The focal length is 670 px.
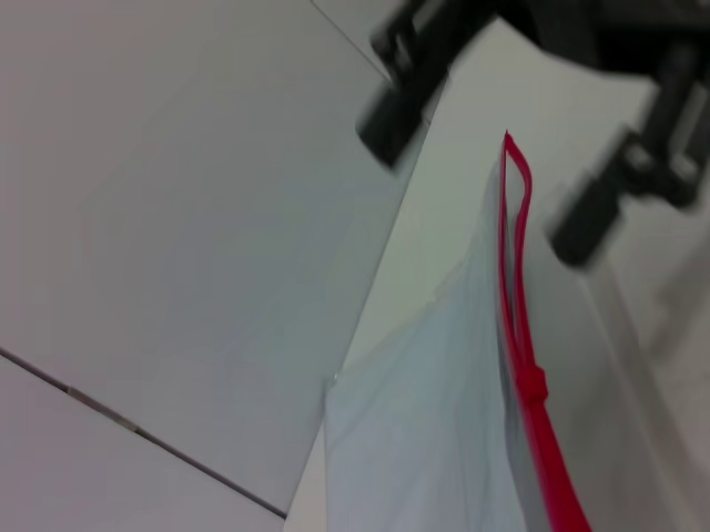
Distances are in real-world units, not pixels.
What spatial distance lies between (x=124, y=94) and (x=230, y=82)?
0.08 m

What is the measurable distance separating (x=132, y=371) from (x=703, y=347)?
0.29 meters

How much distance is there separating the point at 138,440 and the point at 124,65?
0.23m

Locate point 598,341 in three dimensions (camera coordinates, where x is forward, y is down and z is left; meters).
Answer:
(0.309, 0.033, -0.114)

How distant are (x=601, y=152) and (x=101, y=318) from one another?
0.30m

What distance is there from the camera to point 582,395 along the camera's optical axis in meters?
0.30

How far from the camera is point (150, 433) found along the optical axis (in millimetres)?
385

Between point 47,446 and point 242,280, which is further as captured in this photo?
point 242,280

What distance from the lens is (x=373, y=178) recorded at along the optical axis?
55.7 cm

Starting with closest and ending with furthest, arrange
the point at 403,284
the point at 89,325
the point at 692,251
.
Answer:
the point at 692,251 < the point at 89,325 < the point at 403,284

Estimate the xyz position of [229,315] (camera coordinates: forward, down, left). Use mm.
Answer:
(435, 30, 76)

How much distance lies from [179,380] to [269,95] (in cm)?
22.1

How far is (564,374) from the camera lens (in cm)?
31.3

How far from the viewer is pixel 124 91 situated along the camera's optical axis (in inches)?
16.61

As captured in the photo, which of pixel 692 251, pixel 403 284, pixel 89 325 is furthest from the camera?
pixel 403 284

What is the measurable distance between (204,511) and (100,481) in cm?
6.5

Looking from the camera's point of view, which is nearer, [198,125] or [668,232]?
[668,232]

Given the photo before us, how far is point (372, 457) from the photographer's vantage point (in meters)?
0.38

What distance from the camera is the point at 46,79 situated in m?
0.39

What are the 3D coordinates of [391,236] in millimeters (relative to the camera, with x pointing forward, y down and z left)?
(552, -27, -36)

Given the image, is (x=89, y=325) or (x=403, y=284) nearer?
(x=89, y=325)

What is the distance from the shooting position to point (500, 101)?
1.795 ft

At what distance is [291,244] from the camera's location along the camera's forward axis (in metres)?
0.48
